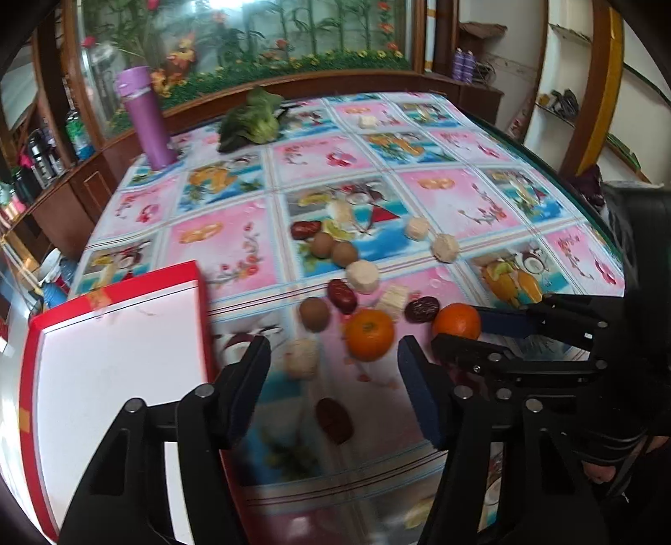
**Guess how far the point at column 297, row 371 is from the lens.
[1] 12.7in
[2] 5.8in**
2

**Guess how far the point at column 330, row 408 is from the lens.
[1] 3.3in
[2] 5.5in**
2

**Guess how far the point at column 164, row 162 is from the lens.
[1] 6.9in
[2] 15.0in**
2

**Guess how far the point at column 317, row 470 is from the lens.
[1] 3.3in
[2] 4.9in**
2

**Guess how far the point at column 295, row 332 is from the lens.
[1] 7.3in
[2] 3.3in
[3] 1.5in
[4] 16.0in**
1

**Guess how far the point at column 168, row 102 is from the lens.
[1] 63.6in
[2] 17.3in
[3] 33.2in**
3

